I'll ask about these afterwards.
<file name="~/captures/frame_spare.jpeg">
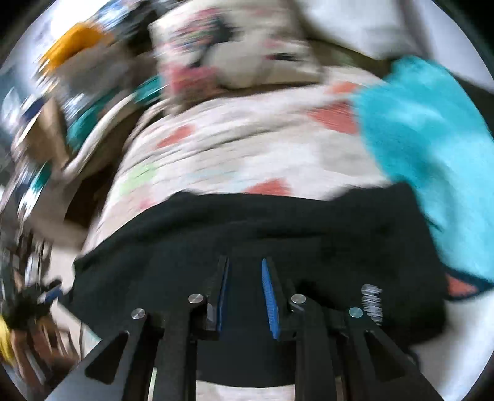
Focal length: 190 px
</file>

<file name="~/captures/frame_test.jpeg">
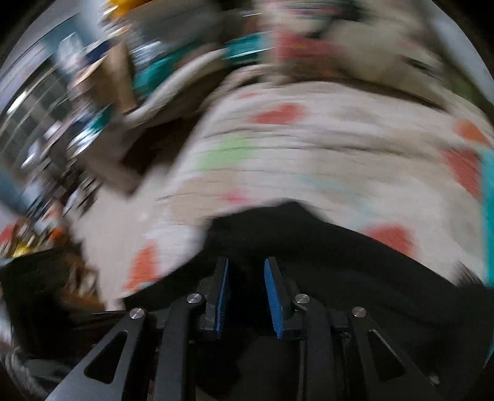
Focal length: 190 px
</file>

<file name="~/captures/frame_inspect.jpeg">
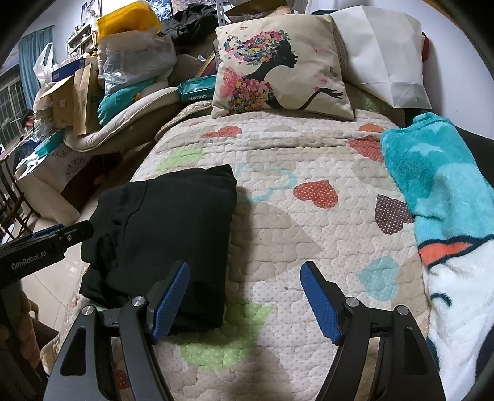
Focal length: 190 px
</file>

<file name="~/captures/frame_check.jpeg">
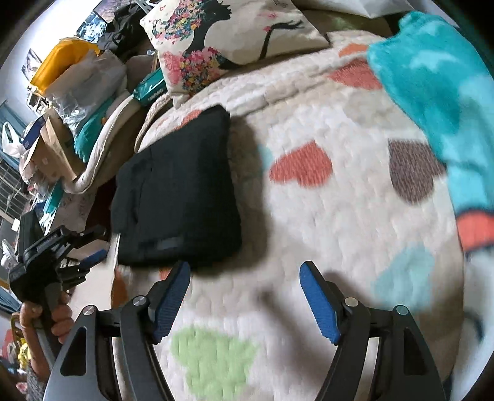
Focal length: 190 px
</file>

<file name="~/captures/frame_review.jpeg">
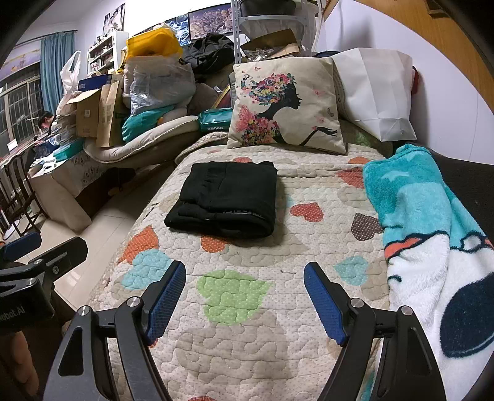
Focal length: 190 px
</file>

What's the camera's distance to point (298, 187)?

40.5 cm

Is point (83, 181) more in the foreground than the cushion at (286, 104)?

no

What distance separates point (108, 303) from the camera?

21.1 cm

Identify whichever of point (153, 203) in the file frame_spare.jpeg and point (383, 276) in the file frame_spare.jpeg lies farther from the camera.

point (153, 203) in the file frame_spare.jpeg

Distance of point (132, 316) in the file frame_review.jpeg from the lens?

6.0 cm

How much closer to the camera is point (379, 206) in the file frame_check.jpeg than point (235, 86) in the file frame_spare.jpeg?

21.7 cm

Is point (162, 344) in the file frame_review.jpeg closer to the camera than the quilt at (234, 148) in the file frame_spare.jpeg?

yes

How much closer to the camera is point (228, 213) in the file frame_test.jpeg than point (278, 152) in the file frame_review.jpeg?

32.0 cm

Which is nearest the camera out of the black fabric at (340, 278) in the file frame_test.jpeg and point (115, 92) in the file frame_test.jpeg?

the black fabric at (340, 278) in the file frame_test.jpeg

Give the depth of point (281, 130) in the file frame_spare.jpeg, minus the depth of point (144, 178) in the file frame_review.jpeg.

-103.9 cm

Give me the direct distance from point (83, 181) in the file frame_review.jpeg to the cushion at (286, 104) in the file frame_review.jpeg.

123.6 cm

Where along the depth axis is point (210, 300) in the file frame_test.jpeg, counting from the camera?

7.6 cm

